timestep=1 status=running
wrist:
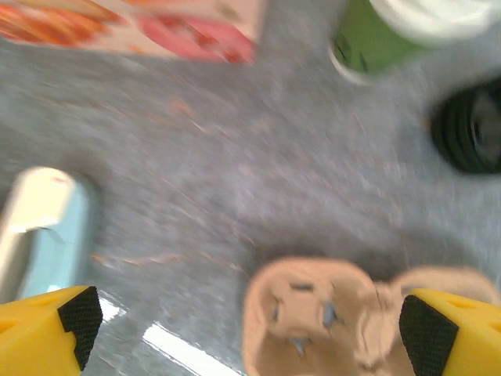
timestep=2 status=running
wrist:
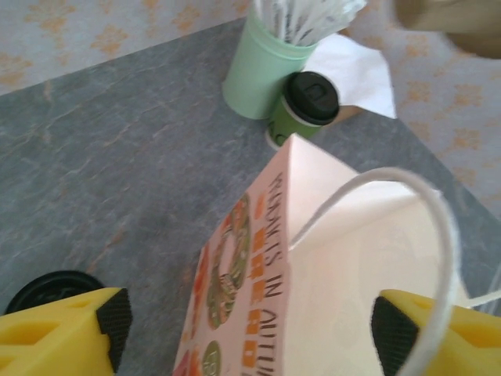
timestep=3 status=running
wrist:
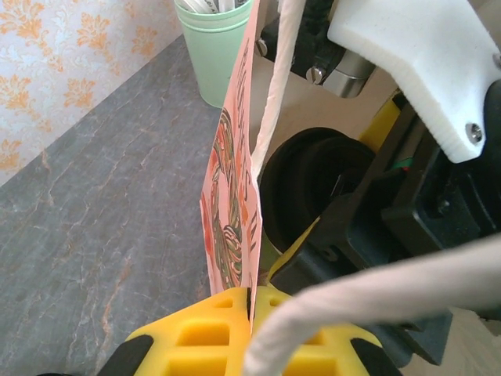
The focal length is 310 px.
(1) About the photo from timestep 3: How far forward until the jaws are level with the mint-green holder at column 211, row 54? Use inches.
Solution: 14.5 in.
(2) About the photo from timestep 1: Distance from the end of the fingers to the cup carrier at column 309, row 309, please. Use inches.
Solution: 8.0 in.
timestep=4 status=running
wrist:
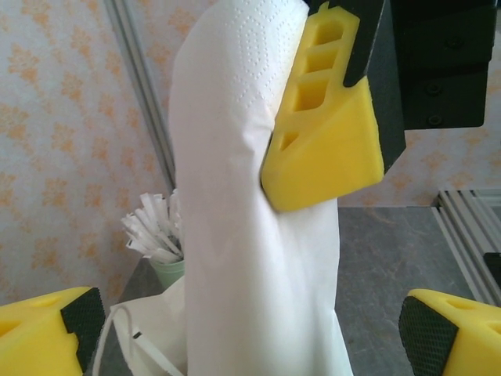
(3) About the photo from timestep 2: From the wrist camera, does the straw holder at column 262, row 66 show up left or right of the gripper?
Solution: Right.
